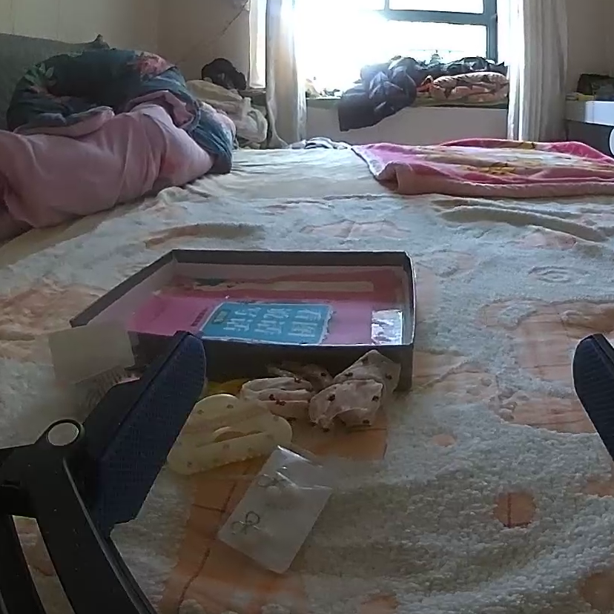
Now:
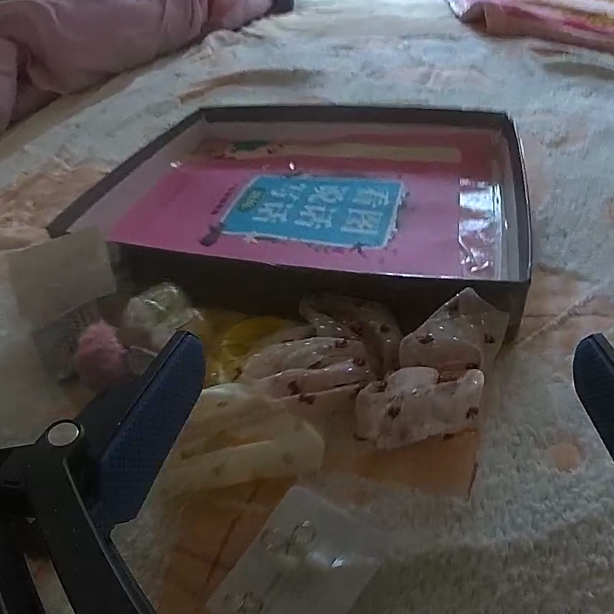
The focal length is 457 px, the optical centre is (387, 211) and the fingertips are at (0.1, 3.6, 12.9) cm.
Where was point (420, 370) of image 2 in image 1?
[347, 383]
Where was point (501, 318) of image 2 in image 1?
[395, 366]
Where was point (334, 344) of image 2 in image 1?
[292, 380]
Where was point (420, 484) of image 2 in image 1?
[351, 455]
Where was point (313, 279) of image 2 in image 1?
[274, 353]
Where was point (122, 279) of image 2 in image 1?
[139, 357]
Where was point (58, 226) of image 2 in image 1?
[79, 320]
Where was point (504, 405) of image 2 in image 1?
[402, 417]
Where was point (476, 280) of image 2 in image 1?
[379, 346]
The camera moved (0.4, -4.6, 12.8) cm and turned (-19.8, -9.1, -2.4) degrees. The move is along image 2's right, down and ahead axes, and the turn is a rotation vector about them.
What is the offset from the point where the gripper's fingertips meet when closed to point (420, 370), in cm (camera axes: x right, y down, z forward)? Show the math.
Same point in image 1: (347, 383)
Lens distortion: small
With the camera's turn undone = (347, 383) rotated by (19.8, 9.1, 2.4) degrees = (417, 217)
Disparity in y = 217 − 370 = -153 px
Pixels from centre = 217 − 211 = 6 px
Depth = (focal length × move down − pixels from centre × move ahead) / disparity = (457 × (-4.6) − 6 × 12.8) / (-153) = (-2102.2 − 76.8) / (-153) = -2179 / (-153) = 14.2 cm
Right of the camera ≈ 1.1 cm
Down from the camera ≈ 5.2 cm
From the fingertips = (right, down, depth) − fingertips = (1.1, 5.2, 14.2) − (0.1, 3.6, 12.9) = (1.0, 1.6, 1.3) cm
Is that point where the fingertips would close? maybe
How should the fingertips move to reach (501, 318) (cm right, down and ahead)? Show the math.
Same point in image 1: (395, 366)
Lens distortion: small
With the camera's turn undone = (395, 366) rotated by (19.8, 9.1, 2.4) degrees = (464, 205)
Disparity in y = 205 − 318 = -113 px
Pixels from centre = 205 − 211 = -6 px
Depth = (focal length × move down − pixels from centre × move ahead) / disparity = (457 × (-4.6) − (-6) × 12.8) / (-113) = (-2102.2 − (-76.8)) / (-113) = -2025.4 / (-113) = 17.9 cm
Right of the camera ≈ 4.6 cm
Down from the camera ≈ 4.4 cm
From the fingertips = (right, down, depth) − fingertips = (4.6, 4.4, 17.9) − (0.1, 3.6, 12.9) = (4.5, 0.8, 5.0) cm
Is that point where the fingertips would close? no
